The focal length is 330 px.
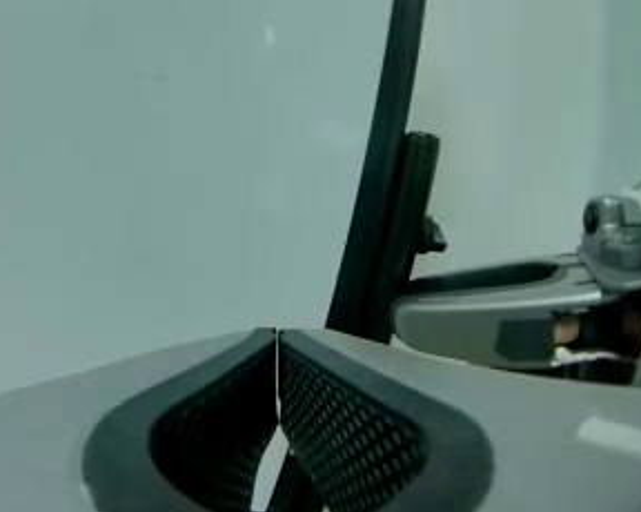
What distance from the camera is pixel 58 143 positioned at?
30.4 centimetres

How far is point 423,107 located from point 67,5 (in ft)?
2.143

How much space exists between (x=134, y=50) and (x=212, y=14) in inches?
3.81

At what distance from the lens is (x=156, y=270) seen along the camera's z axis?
1.180 feet

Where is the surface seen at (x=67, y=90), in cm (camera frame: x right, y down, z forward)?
(-28.9, -17.7, 28.6)

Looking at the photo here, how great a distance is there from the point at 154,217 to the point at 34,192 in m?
0.166

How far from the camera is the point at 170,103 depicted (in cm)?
30.7

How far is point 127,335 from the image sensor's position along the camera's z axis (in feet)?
1.235

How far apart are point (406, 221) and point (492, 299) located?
5.7cm

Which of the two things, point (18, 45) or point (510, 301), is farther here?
point (18, 45)

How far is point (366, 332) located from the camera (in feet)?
0.639

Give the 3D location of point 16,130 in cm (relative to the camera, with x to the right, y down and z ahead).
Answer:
(-37.0, -13.4, 29.2)

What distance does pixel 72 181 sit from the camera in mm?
319

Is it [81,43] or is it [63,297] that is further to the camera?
[63,297]

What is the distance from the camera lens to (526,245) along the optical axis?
71.8 cm

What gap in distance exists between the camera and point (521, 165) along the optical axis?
676 mm

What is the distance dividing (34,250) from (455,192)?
0.744 metres

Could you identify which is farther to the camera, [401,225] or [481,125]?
[481,125]

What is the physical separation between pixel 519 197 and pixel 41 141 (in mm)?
865

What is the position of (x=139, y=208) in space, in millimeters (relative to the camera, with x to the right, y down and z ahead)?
(-199, -46, 335)

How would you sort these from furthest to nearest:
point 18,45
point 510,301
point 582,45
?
point 582,45
point 18,45
point 510,301

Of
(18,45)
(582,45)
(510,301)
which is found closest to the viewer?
(510,301)

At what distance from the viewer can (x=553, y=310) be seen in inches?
5.57
